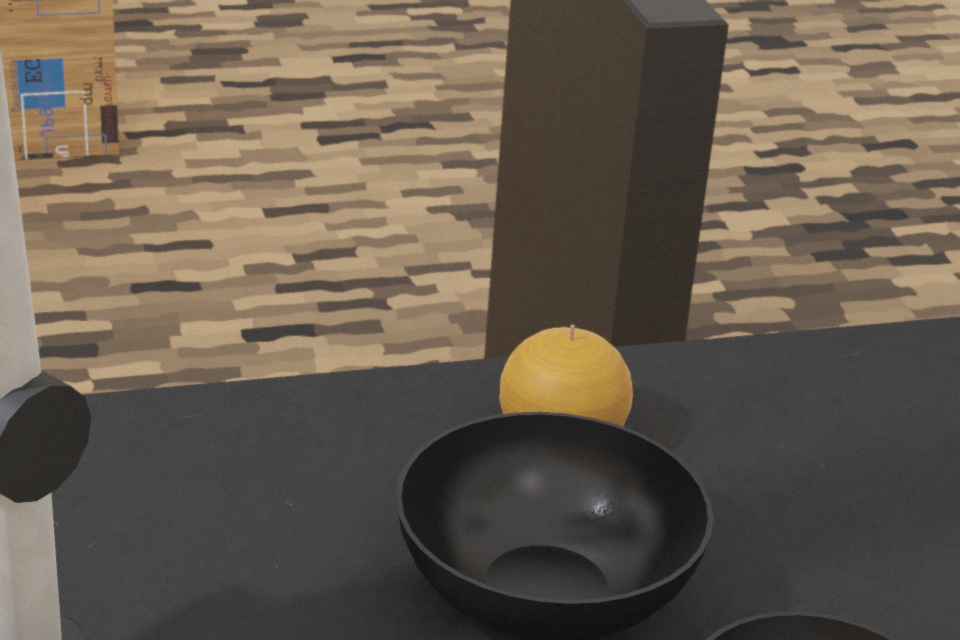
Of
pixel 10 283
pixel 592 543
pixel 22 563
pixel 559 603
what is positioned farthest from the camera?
pixel 592 543

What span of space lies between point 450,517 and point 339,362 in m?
1.515

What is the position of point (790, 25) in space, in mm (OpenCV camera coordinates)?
(624, -592, 3762)

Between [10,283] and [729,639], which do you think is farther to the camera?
[729,639]

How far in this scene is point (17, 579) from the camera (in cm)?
89.3

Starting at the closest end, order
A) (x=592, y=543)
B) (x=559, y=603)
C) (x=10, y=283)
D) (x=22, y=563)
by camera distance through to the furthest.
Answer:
1. (x=10, y=283)
2. (x=22, y=563)
3. (x=559, y=603)
4. (x=592, y=543)

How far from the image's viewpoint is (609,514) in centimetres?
110.2

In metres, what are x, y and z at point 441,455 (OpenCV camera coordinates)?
(-0.022, 0.079, 1.084)

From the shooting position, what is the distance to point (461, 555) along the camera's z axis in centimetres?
107.4

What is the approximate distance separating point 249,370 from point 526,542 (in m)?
1.502

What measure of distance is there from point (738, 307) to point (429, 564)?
6.060 ft

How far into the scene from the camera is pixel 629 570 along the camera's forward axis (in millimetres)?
1074

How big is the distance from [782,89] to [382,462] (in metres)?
2.460

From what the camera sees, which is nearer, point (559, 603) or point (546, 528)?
point (559, 603)

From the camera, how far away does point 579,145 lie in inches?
81.54

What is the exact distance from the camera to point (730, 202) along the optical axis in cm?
307.6

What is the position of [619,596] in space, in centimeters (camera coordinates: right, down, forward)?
(7.2, 14.3, 96.7)

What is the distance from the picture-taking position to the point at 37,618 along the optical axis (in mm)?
911

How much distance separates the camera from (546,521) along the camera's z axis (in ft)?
3.630

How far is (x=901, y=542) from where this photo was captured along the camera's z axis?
1.125 m

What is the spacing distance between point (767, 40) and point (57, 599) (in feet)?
9.678

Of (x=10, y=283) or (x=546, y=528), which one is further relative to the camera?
(x=546, y=528)

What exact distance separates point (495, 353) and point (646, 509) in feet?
4.630
